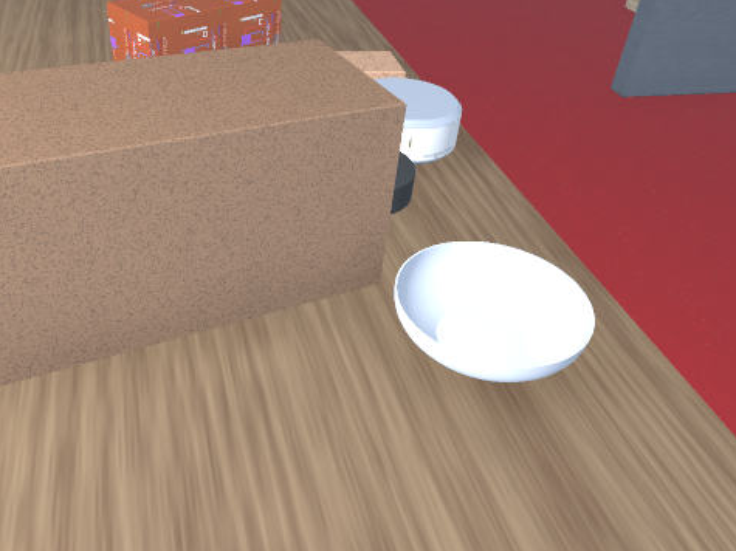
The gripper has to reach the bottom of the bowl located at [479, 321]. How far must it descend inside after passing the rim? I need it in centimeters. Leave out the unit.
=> 2.7
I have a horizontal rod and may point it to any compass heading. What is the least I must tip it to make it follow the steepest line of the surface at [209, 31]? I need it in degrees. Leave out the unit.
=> 90
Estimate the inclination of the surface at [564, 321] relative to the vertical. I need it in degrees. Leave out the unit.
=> 43
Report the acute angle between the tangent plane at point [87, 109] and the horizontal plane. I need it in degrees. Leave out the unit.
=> 0
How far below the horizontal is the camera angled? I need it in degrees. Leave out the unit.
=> 37
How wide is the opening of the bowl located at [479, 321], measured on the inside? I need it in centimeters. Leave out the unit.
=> 9.5
